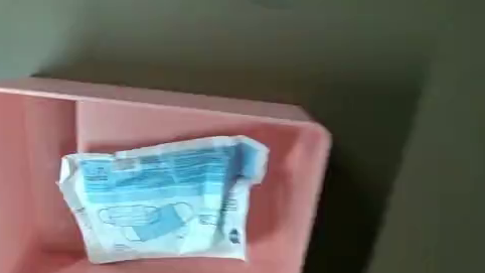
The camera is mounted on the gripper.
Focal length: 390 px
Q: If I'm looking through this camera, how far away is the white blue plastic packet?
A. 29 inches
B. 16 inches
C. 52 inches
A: B
